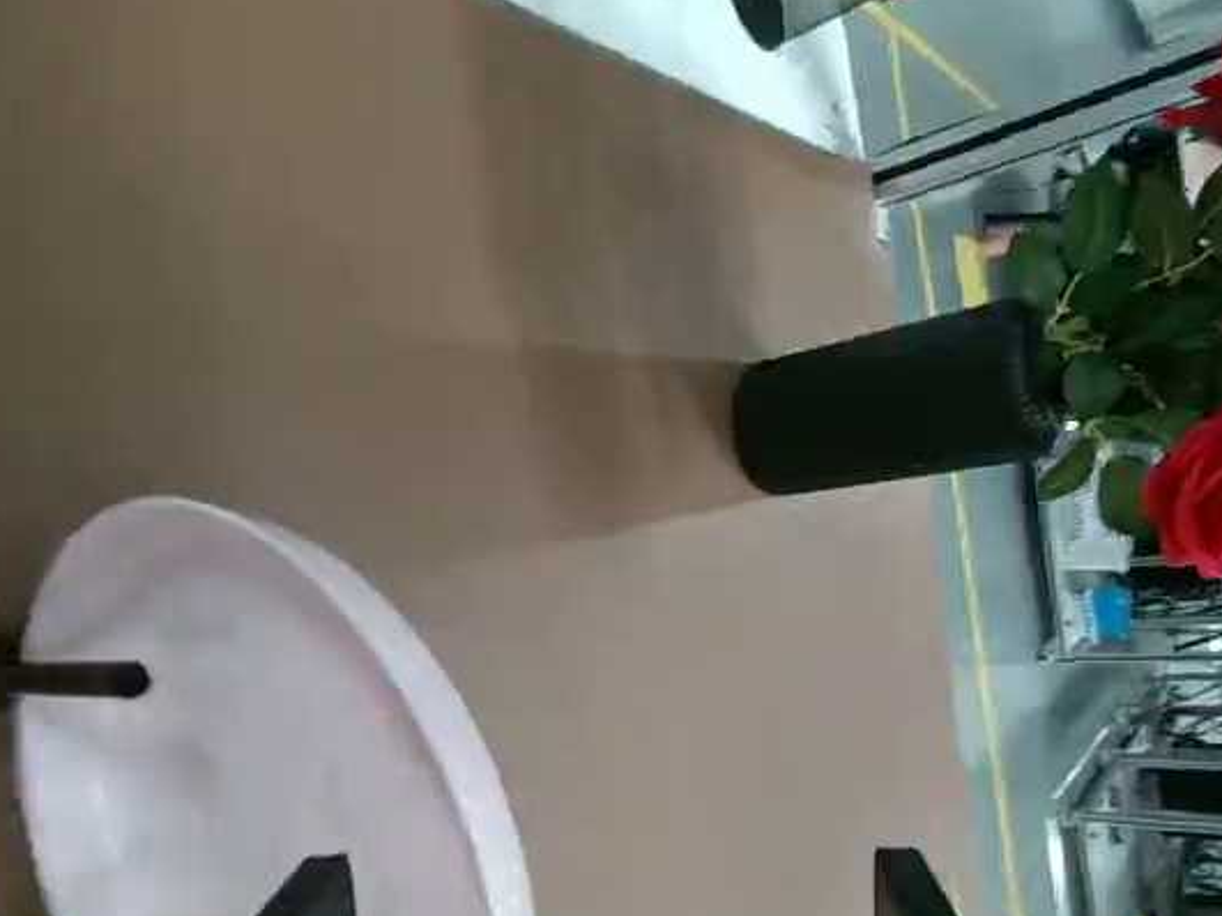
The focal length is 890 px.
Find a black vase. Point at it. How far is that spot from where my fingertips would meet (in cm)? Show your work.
Where the fingertips would meet: pixel (623, 857), depth ≈ 15.6 cm
Black vase: pixel (900, 401), depth ≈ 52.1 cm
Forward = object depth - fingertip depth = 52.1 - 15.6 = 36.5 cm
Right of the fingertips ≈ 14.2 cm
Down from the fingertips ≈ -13.8 cm
Straight-line distance = √(forward² + right² + down²) = √(36.5² + 14.2² + (-13.8)²) = 41.5 cm
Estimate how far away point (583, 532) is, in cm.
47.2
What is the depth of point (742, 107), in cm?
64.9
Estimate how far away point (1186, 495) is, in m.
0.41
